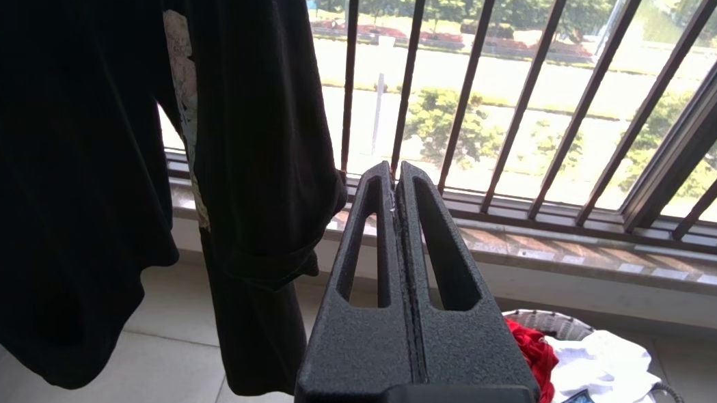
Operator: Compute the depth of the spot at pixel <591, 201> in camera coordinates.
Robot: Depth: 112.1 cm.
Operator: Estimate the real-world distance between the spot at pixel <525, 287> and the spot at pixel <555, 159>.
Robot: About 39.6 cm.
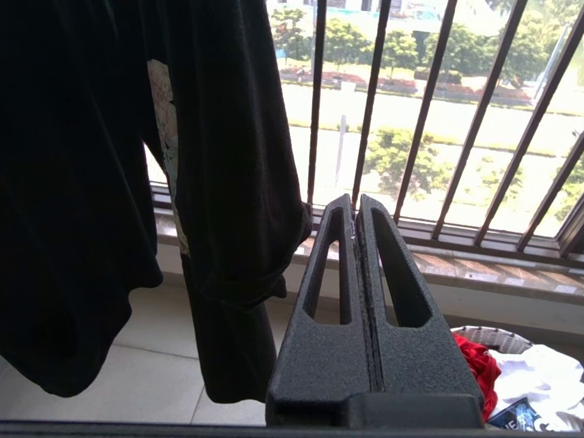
Operator: Compute the depth of the spot at pixel <572, 315> in camera coordinates.
Robot: Depth: 113.8 cm.
Operator: Estimate the real-world distance between the spot at pixel <387, 134> and the spot at pixel <162, 369>.
Robot: About 95.0 cm.
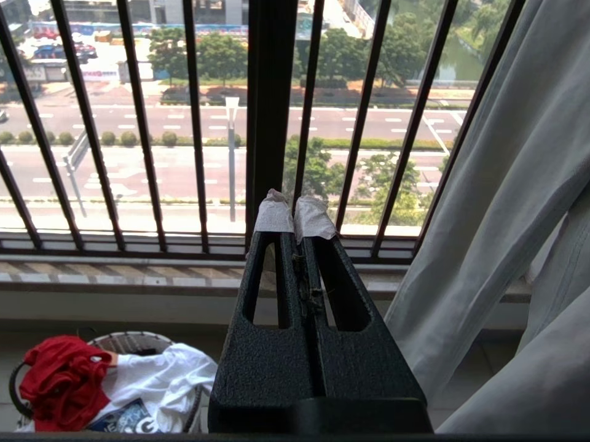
Operator: Compute the depth of the red garment at <62, 378> in camera coordinates.
Robot: Depth: 76.7 cm.
Operator: Estimate the real-world distance between the white cloth at <158, 374> and the spot at pixel <436, 91>.
Robot: About 88.4 cm.
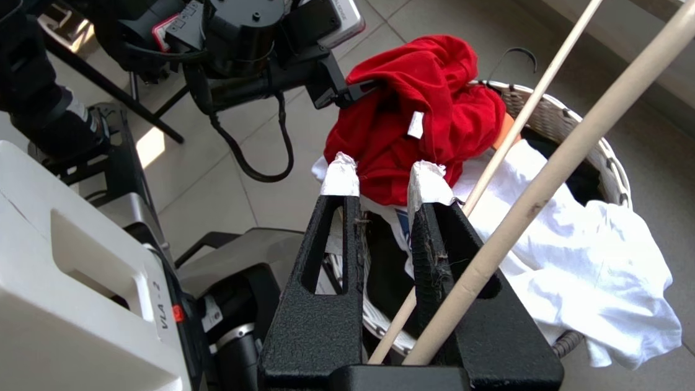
Operator: Compute the depth of the spot at pixel <173, 225> in camera coordinates.
Robot: Depth: 130.4 cm.
Operator: Estimate the real-world distance between the spot at pixel <618, 22> and the small white label at <414, 124>.
Robot: About 47.0 cm.
